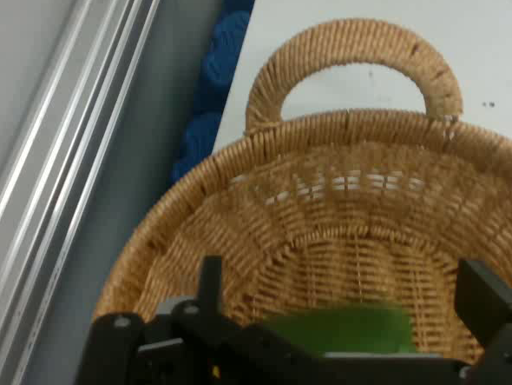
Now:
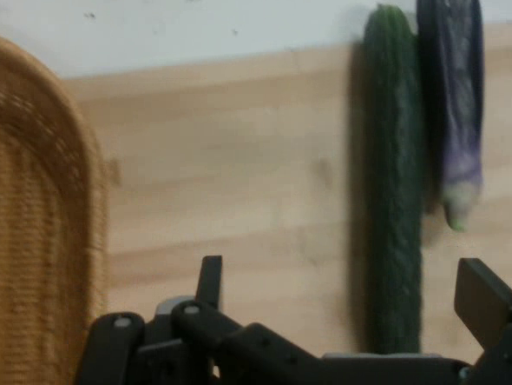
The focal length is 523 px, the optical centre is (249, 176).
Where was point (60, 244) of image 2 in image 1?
out of view
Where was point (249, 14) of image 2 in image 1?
out of view
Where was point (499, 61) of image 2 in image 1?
out of view
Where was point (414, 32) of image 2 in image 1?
out of view
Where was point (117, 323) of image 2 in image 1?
on the gripper
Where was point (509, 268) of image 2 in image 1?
out of view
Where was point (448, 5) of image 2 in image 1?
out of view
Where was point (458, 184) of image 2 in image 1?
out of view
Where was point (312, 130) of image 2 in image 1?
out of view
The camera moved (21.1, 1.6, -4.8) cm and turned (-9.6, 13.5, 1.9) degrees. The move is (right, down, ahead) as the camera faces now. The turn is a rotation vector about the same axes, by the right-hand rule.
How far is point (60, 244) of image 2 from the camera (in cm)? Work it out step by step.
Same point in image 1: out of view, so can't triangulate
Depth by eye ~ 36.3 cm
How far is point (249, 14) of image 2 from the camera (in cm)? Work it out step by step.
Same point in image 1: out of view, so can't triangulate
Depth by eye ~ 43.4 cm
